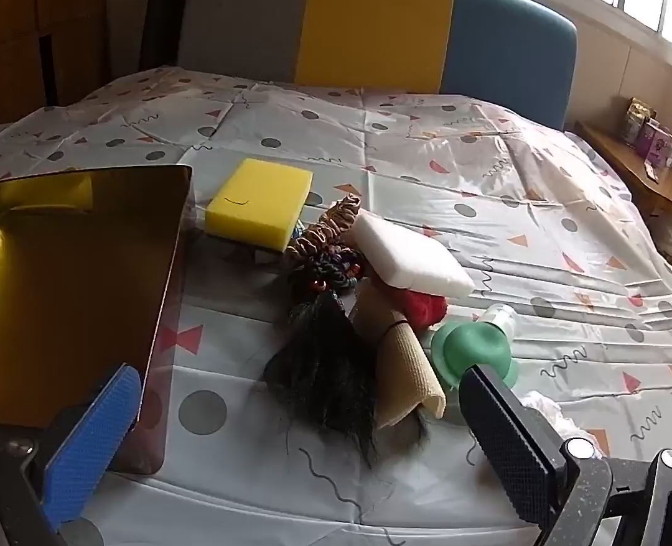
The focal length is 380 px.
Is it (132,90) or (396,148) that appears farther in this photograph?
(132,90)

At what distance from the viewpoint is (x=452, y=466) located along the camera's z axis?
22.2 cm

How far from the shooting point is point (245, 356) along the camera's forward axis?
0.259m

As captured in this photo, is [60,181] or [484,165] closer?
[60,181]

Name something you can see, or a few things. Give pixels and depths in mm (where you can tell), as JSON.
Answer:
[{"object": "yellow sponge", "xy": [257, 204], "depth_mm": 302}, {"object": "low shelf", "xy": [662, 186]}, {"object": "beige rolled cloth", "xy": [404, 366], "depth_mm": 231}, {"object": "white sponge", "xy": [410, 254], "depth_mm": 247}]

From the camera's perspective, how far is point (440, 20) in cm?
80.0

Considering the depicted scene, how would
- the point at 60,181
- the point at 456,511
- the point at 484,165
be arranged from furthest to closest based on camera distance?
1. the point at 484,165
2. the point at 60,181
3. the point at 456,511

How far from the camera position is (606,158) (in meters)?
0.881

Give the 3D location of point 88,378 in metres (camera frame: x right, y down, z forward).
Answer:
(-0.167, 0.076, 0.216)

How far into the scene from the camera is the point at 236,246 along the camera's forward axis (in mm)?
344

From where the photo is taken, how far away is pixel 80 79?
1.052 metres

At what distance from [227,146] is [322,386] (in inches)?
16.49

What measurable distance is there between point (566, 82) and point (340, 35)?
0.635 meters

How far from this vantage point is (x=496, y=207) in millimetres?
496

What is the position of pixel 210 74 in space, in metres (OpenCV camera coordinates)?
(-0.287, -0.465, 0.777)

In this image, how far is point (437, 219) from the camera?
1.456 feet

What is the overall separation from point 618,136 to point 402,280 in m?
1.423

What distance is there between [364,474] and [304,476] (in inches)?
1.44
